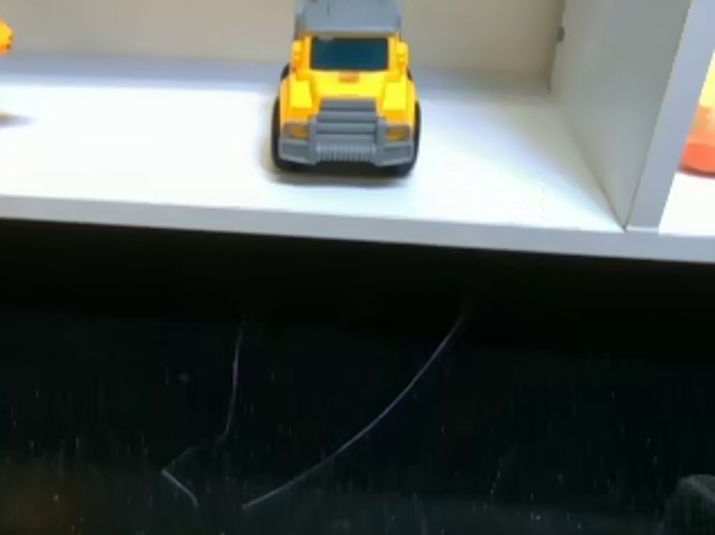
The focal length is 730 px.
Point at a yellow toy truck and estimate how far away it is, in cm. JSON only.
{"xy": [346, 106], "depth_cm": 29.0}
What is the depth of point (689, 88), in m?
0.252
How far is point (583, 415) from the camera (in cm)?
32.7
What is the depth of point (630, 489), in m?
0.292
